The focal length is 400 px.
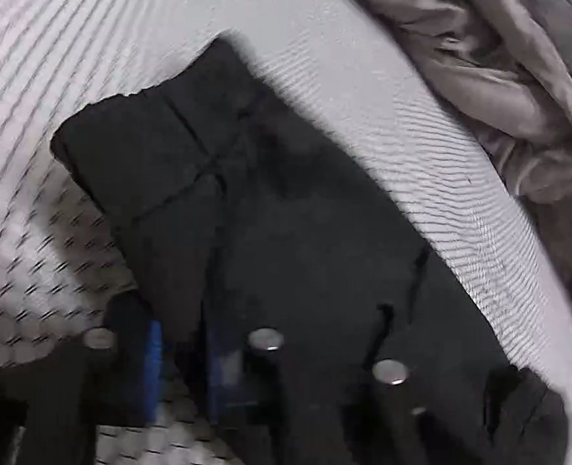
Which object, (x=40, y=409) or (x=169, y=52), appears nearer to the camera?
(x=40, y=409)

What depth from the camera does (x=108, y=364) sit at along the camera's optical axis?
0.07 meters

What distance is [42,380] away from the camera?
2.46 inches

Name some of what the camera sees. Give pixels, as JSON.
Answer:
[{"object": "pants", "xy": [259, 216]}]

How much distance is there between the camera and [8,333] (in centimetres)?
11.0

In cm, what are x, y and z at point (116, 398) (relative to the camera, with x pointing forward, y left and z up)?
(6.9, 3.1, -3.4)

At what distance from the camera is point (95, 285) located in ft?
0.46

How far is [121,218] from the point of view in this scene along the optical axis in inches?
4.74

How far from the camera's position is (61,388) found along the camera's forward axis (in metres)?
0.06

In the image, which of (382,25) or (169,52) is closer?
(169,52)

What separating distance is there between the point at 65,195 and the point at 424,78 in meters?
0.60

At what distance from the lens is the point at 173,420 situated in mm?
146

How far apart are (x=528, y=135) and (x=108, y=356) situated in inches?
28.18

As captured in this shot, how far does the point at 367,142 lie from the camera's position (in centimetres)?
36.5

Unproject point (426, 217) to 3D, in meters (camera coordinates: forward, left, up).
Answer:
(0.391, -0.144, 0.011)

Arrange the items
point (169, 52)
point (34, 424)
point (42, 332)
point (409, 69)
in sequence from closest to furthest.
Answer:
point (34, 424), point (42, 332), point (169, 52), point (409, 69)

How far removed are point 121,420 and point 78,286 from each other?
8.2 cm

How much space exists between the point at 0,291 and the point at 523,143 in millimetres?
760
